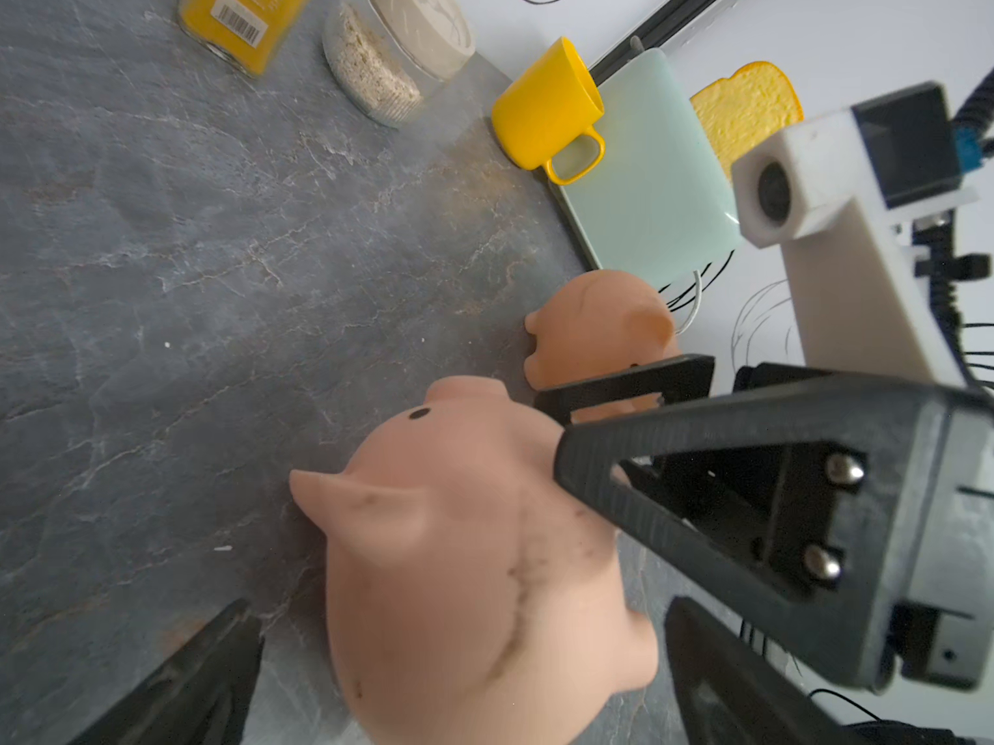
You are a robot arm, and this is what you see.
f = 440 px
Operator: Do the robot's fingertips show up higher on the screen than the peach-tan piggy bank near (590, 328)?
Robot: No.
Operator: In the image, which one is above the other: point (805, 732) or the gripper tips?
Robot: The gripper tips appear above point (805, 732) in the image.
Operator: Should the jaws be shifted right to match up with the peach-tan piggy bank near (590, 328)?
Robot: yes
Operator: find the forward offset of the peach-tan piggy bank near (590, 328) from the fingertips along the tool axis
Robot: The peach-tan piggy bank near (590, 328): 21.4 cm.
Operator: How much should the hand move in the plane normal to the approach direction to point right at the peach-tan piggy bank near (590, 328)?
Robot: Move 8.9 cm to the right and 3.0 cm down.
